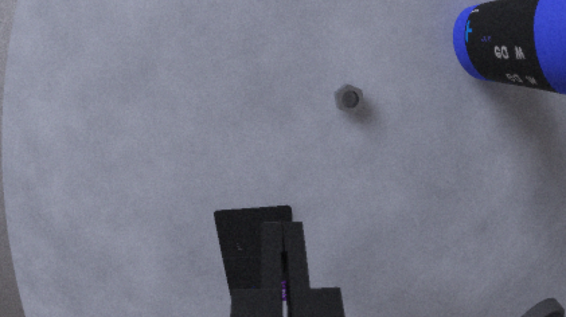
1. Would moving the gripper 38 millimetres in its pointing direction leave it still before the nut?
Yes.
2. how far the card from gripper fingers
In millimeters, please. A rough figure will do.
76 millimetres.
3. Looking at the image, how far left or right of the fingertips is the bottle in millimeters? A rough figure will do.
109 millimetres right.
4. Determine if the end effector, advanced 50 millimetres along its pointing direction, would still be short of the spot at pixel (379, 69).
Yes.
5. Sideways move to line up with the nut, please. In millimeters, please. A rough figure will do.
46 millimetres right.
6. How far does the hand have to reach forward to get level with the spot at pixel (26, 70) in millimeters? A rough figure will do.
95 millimetres.
